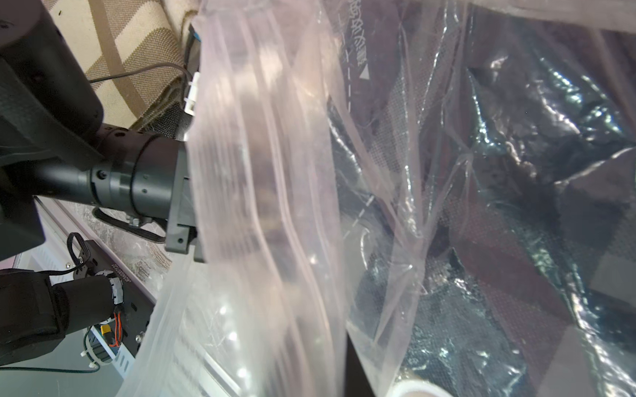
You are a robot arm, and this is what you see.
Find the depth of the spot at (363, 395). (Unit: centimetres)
Approximately 6.2 cm.
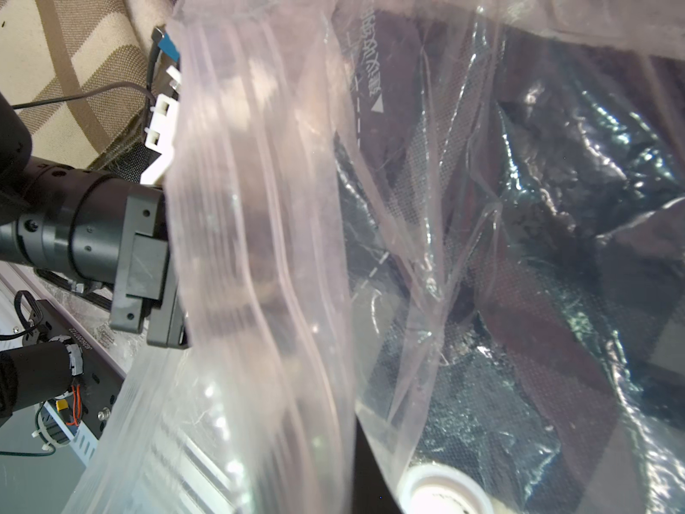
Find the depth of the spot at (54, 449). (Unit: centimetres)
Approximately 32.6 cm.
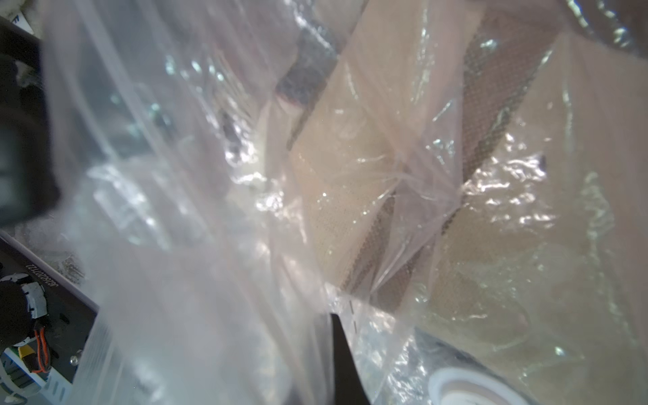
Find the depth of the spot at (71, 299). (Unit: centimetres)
Approximately 24.0 cm.
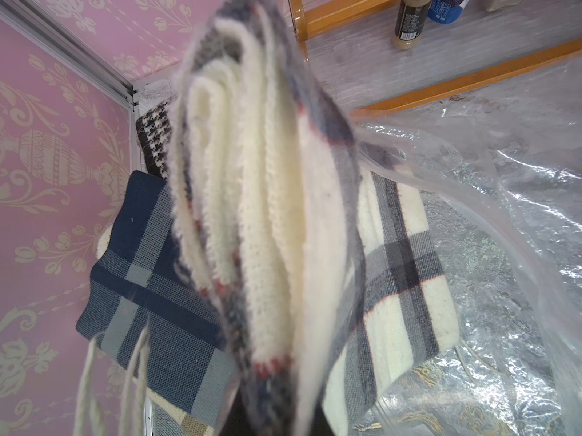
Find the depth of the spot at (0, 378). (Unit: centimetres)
Approximately 26.8 cm.
